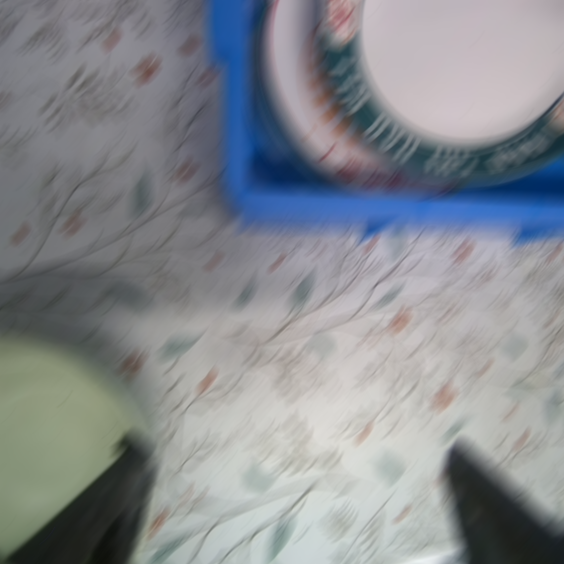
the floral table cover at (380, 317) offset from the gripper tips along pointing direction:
167 millimetres
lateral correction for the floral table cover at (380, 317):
right
